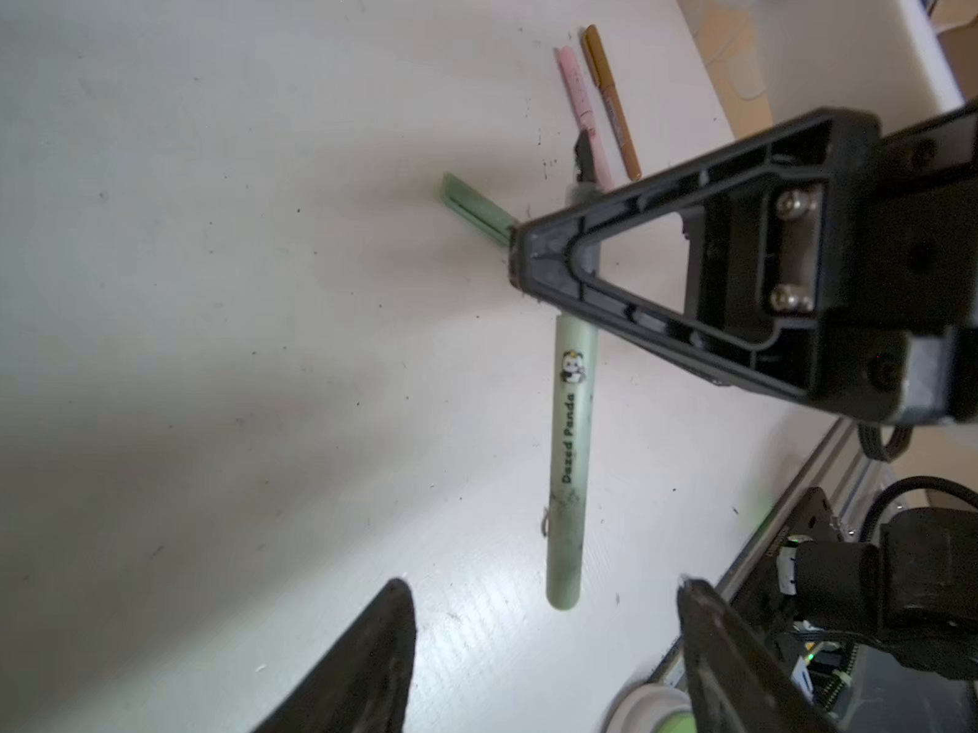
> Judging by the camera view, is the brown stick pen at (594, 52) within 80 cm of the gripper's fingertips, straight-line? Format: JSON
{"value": true}
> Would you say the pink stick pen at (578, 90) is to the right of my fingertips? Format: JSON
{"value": true}
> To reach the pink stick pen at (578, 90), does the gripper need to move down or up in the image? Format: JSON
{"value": "up"}
